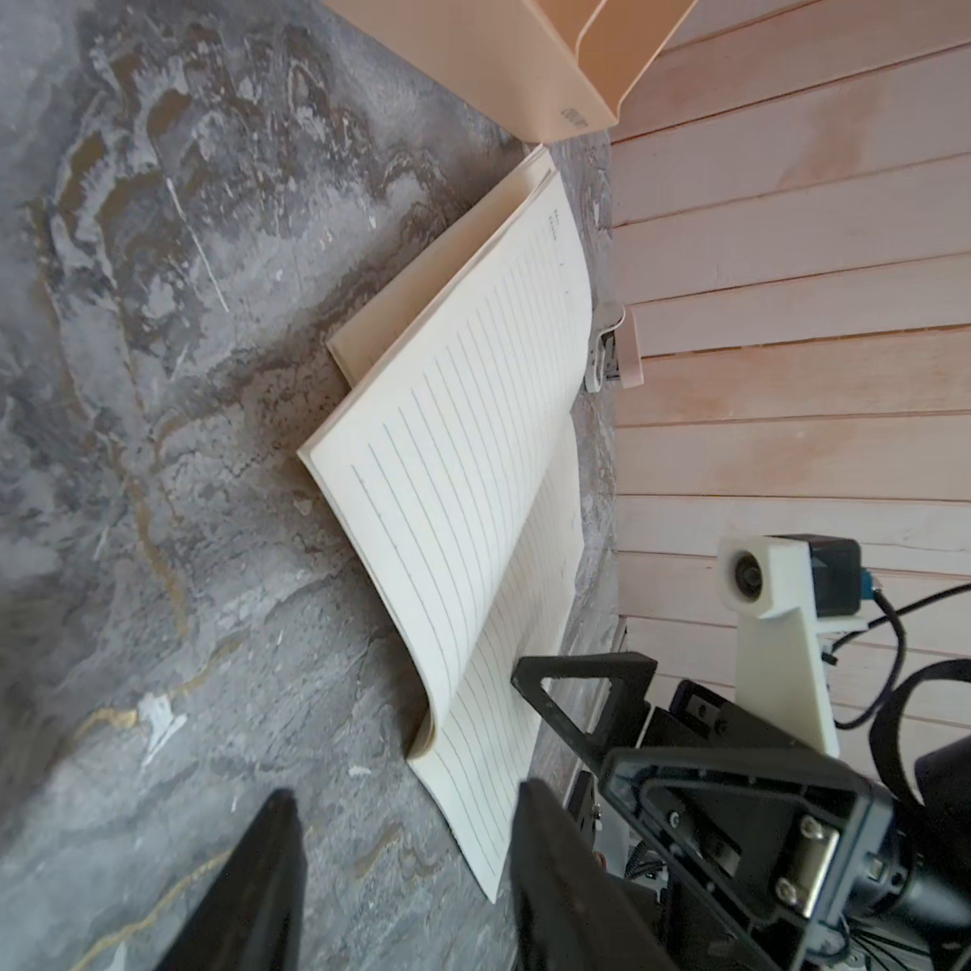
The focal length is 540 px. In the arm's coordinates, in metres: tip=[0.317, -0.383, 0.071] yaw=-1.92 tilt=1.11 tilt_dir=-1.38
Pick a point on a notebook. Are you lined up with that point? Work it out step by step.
Notebook: pixel (442, 460)
Where the gripper would land if lowered straight down: (203, 739)
Offset right in the picture ≈ 0.066 m
Offset up in the picture ≈ 0.062 m
Picture right, in the arm's axes = (cos(yaw), sin(yaw)) = (cos(-1.92), sin(-1.92)) = (-0.342, -0.940)
Picture up, in the arm's axes = (-sin(yaw), cos(yaw)) = (0.940, -0.342)
Move = offset right · picture right + offset up · picture up = 0.066 · (-0.342, -0.940) + 0.062 · (0.940, -0.342) = (0.036, -0.083) m
Goal = tip + move = (0.317, -0.383) + (0.036, -0.083) = (0.353, -0.466) m
Distance to move = √(0.036² + (-0.083)²) = 0.090 m
Lined up (within 0.02 m)? 0.090 ≥ 0.02, so no
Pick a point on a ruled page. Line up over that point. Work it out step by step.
Ruled page: pixel (474, 766)
Where the gripper would land if lowered straight down: (203, 739)
Offset right in the picture ≈ 0.152 m
Offset up in the picture ≈ -0.064 m
Picture right, in the arm's axes = (cos(yaw), sin(yaw)) = (cos(-1.92), sin(-1.92)) = (-0.342, -0.940)
Picture up, in the arm's axes = (-sin(yaw), cos(yaw)) = (0.940, -0.342)
Move = offset right · picture right + offset up · picture up = 0.152 · (-0.342, -0.940) + (-0.064) · (0.940, -0.342) = (-0.112, -0.121) m
Goal = tip + move = (0.317, -0.383) + (-0.112, -0.121) = (0.205, -0.504) m
Distance to move = √((-0.112)² + (-0.121)²) = 0.165 m
Lined up to begin with (within 0.02 m)? 0.165 ≥ 0.02, so no
